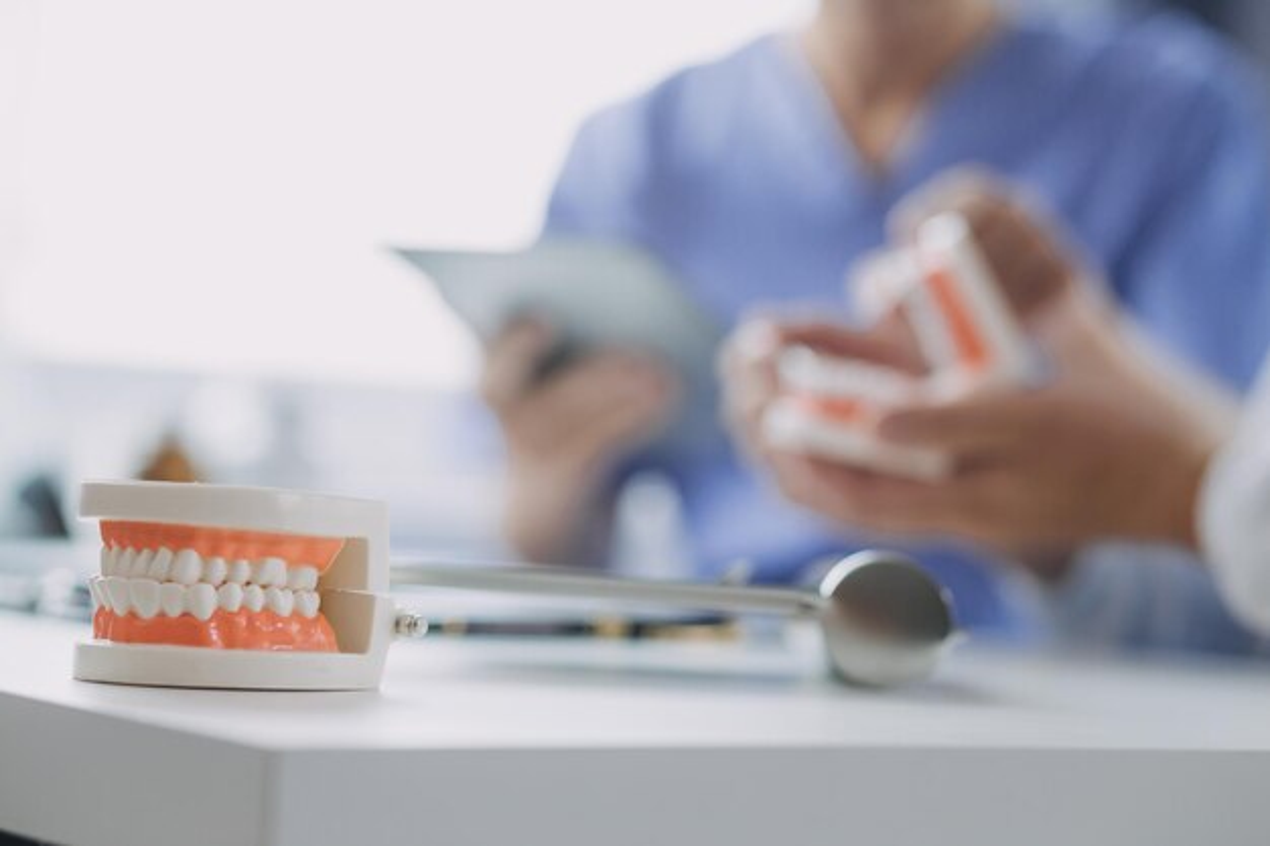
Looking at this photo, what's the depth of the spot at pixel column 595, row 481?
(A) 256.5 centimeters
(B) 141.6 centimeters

B

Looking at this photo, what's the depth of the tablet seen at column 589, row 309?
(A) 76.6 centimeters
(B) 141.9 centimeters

B

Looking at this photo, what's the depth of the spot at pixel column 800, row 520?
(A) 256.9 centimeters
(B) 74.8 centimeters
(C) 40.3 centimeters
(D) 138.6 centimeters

D

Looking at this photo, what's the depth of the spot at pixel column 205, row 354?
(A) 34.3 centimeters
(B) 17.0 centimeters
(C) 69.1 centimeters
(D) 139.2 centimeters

D

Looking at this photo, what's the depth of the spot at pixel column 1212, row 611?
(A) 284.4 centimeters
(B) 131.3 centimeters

B

